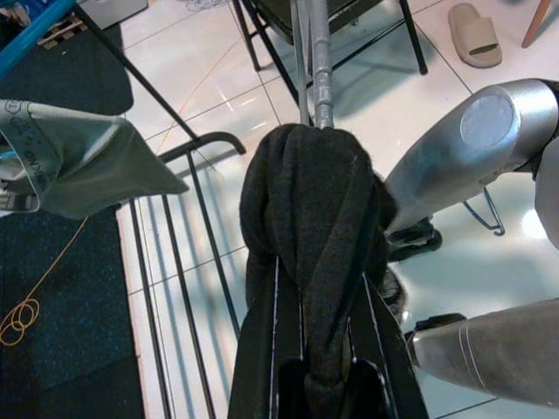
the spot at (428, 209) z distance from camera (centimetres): 49.6
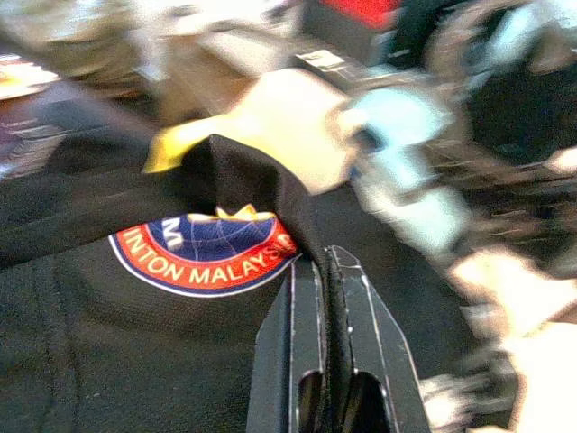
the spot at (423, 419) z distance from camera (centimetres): 6.3
